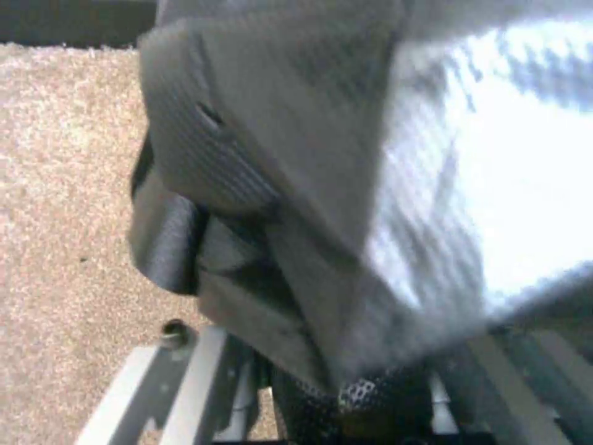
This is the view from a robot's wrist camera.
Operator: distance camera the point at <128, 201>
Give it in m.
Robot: Maybe 0.319 m.
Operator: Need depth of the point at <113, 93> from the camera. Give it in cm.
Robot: Close to 34.4 cm.
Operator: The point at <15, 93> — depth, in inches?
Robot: Looks like 12.6 in.
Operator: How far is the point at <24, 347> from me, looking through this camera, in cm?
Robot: 26.7 cm or so.
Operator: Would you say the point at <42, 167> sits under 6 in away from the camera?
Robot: no
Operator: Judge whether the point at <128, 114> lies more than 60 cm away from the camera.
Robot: no
